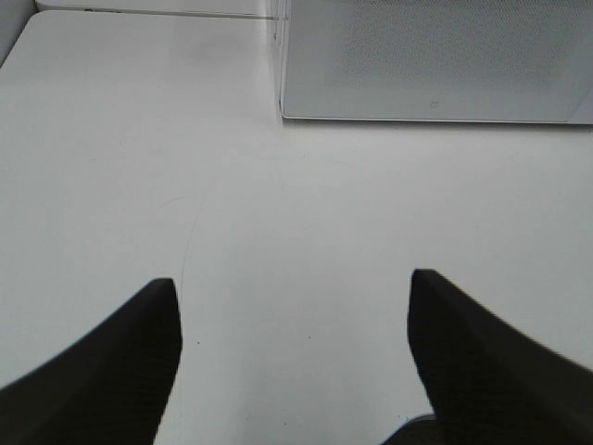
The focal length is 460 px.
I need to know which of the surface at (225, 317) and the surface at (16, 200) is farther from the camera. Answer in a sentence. The surface at (16, 200) is further away.
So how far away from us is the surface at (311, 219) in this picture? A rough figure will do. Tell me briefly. Roughly 47 cm from the viewpoint.
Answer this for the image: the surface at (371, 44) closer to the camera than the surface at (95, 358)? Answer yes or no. no
